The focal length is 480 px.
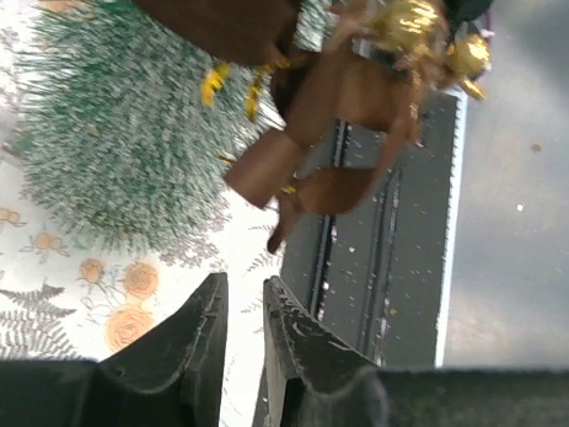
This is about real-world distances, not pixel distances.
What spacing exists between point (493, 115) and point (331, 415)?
22.03 inches

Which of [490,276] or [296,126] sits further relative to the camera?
[490,276]

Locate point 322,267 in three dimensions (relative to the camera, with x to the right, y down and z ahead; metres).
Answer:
(0.034, 0.049, 0.438)

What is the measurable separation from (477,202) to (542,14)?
0.271 metres

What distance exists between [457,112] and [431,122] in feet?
0.122

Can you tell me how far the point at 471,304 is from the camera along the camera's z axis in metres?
0.480

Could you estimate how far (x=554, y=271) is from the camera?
1.714ft

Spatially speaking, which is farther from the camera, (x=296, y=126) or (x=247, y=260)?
(x=247, y=260)

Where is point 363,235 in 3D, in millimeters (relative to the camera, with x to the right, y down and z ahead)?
(73, 21, 458)

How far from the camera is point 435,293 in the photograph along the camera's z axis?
46.7 centimetres

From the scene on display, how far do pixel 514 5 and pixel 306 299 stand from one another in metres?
0.440

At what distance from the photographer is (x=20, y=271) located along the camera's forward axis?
35.4 cm

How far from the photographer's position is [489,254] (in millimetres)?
500

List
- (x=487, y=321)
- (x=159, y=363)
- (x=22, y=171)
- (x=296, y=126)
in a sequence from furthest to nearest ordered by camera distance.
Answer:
(x=487, y=321)
(x=22, y=171)
(x=296, y=126)
(x=159, y=363)

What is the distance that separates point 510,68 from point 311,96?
525 mm

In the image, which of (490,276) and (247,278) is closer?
(247,278)

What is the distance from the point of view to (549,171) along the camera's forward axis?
0.550 meters

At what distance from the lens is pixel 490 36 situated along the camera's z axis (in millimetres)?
559

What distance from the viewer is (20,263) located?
0.355 meters

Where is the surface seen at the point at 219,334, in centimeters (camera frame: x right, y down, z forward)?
(-1.4, 2.6, 10.4)

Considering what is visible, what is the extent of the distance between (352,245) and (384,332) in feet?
0.277

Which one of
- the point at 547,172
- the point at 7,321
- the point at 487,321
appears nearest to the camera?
the point at 7,321

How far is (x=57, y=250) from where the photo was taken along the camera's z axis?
366mm
